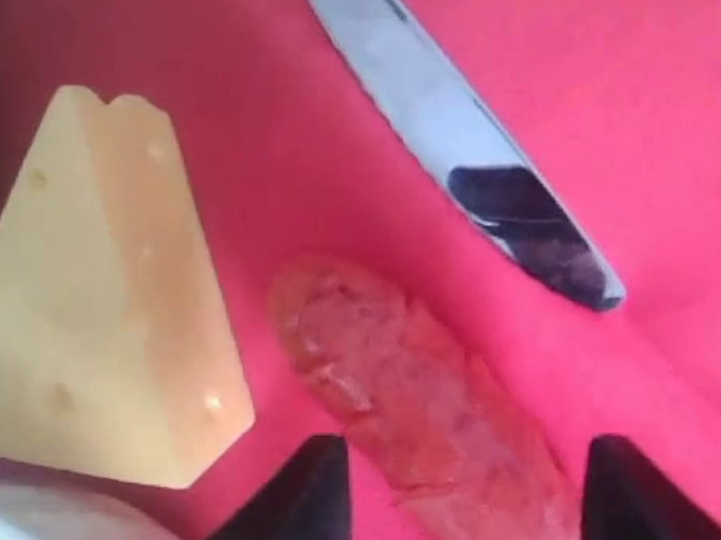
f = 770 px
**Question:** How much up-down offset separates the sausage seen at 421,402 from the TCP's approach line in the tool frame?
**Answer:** Up: 0.4 cm

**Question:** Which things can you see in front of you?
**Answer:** I can see a yellow wedge that looks like cheese, a reddish sausage-shaped item, a shiny knife blade and part of a whitish object.

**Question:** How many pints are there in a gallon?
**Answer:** Eight pints

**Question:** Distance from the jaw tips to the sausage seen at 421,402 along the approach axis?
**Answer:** ~1.7 cm

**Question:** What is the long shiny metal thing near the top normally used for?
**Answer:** Cutting or spreading food

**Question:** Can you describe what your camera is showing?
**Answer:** It shows a close-up of some food-like items and a piece of cutlery on a bright pinkish-red surface, with my dark gripper fingers at the bottom.

